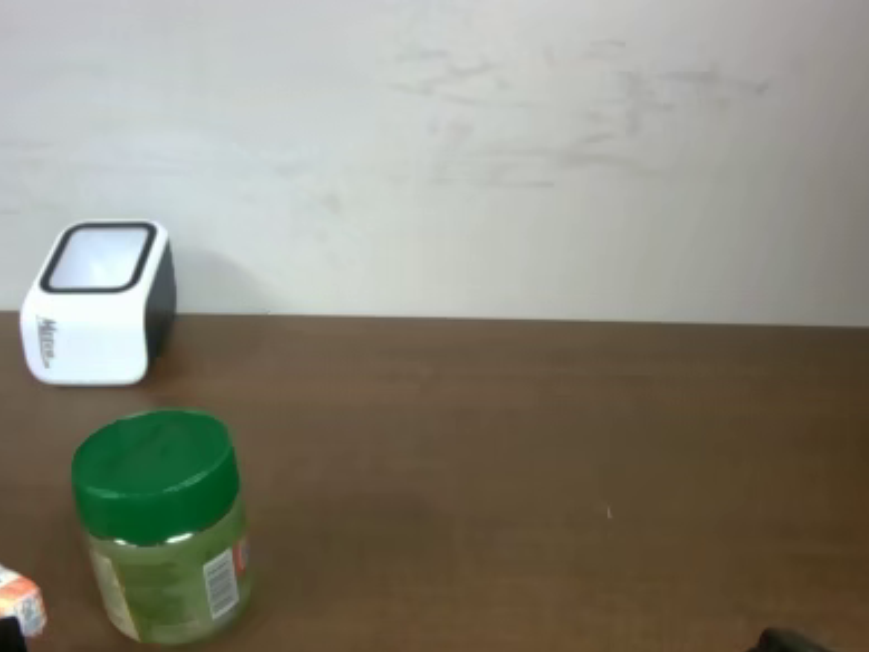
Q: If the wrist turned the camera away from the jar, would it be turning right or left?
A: Right.
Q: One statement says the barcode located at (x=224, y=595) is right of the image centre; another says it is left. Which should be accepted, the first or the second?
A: The second.
